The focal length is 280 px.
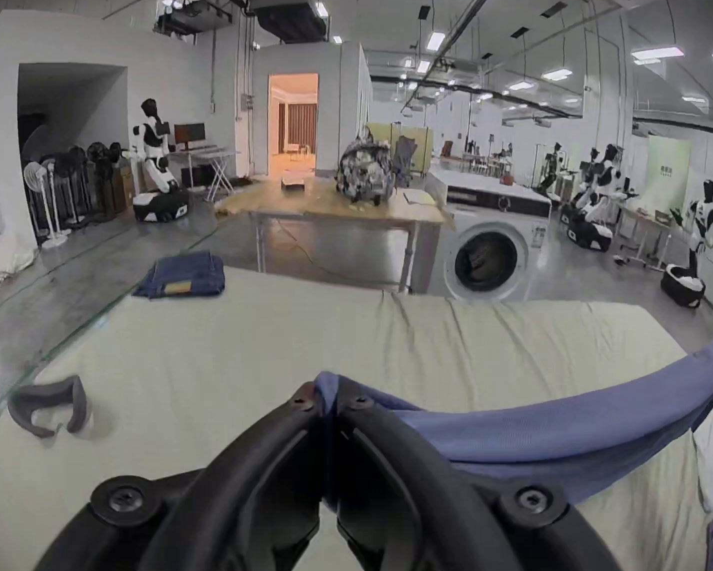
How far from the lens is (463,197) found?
121.9 cm

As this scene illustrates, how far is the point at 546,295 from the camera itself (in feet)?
7.38

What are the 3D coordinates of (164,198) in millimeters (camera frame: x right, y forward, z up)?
(-2252, 2727, 994)

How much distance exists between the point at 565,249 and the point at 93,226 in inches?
257.67

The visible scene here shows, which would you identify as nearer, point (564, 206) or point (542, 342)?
point (542, 342)

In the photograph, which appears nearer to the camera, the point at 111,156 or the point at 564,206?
the point at 111,156

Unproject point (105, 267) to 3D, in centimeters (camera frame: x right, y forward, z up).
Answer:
(-221.0, 186.6, 9.9)

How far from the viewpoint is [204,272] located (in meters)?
0.78

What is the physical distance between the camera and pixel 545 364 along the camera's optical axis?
0.61 meters

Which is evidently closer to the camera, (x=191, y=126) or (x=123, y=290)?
(x=123, y=290)

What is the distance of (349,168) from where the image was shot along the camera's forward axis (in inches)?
47.26

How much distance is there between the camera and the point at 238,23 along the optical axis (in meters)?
3.63

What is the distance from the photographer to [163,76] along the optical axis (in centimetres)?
323.2

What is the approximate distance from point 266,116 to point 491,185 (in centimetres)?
564.2

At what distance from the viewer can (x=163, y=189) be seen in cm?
274.5

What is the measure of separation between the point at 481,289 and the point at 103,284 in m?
2.67

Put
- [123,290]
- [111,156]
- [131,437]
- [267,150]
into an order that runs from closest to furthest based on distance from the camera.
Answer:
[131,437] → [123,290] → [111,156] → [267,150]

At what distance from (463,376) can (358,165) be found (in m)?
0.96

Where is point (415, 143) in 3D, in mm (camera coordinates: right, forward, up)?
(1276, 5300, 2858)

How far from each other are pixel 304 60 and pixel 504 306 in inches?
245.95

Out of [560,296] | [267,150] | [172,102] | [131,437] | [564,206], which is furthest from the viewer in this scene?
[267,150]

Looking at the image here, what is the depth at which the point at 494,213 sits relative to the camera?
4.041 ft

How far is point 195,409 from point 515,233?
144.6 centimetres
